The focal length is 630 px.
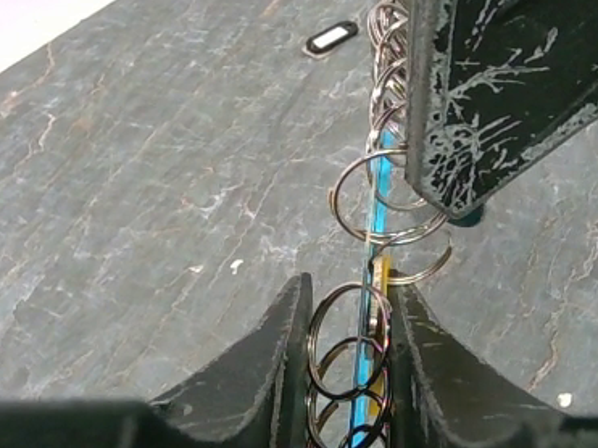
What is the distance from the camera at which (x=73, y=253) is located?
43.1cm

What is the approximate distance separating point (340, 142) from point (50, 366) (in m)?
0.231

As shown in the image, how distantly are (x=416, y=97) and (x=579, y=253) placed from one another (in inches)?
11.41

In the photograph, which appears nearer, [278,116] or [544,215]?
[544,215]

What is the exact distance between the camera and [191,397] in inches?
3.24

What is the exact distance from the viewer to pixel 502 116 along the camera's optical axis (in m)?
0.096

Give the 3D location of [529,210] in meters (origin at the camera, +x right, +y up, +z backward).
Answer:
(0.140, 0.008, -0.373)

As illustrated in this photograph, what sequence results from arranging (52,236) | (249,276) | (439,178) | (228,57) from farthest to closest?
(228,57) → (52,236) → (249,276) → (439,178)

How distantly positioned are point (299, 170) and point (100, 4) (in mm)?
343

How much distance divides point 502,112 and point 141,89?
479 mm

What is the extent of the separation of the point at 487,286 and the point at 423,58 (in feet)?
0.909

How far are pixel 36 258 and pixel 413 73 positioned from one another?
1.282ft

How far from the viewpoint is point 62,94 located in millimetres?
555

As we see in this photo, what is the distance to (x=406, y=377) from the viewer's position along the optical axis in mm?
89

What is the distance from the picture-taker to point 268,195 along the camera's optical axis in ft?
1.402

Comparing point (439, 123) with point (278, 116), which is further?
point (278, 116)

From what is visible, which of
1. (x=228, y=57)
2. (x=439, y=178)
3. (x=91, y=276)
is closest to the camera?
(x=439, y=178)

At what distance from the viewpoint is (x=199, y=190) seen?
17.46 inches

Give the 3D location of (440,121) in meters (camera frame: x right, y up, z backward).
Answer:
(0.022, 0.016, -0.096)

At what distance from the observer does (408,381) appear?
8.8 centimetres

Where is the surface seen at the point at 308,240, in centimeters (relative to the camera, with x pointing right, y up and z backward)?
(0.7, -1.0, -39.5)

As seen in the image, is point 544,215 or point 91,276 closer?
point 544,215

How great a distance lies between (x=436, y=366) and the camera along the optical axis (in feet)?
0.304
